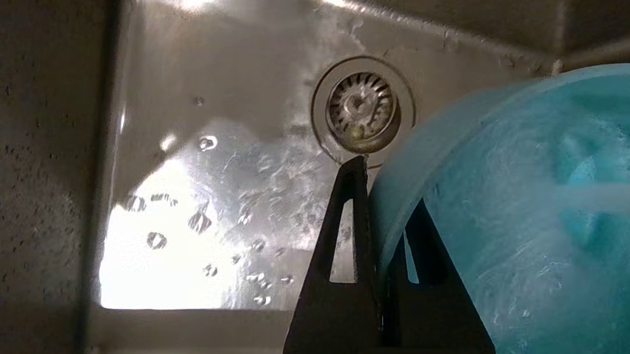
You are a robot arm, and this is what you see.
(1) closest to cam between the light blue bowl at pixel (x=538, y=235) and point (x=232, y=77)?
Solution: light blue bowl at pixel (x=538, y=235)
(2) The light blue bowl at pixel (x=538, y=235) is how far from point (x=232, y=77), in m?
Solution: 0.278
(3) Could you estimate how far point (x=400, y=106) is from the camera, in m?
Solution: 0.383
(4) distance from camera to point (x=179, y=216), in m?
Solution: 0.336
